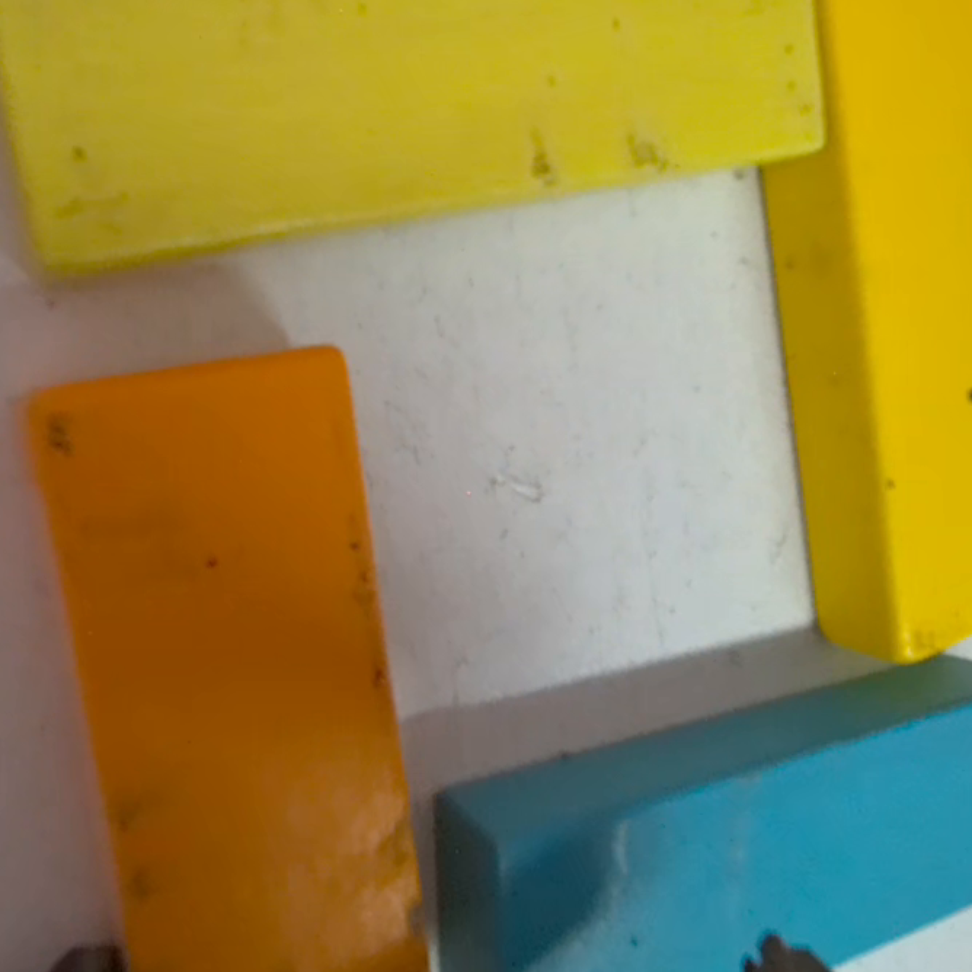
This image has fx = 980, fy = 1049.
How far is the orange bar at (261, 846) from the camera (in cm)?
9.2
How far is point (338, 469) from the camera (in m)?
0.09
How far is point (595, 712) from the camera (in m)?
0.12
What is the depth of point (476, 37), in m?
0.09
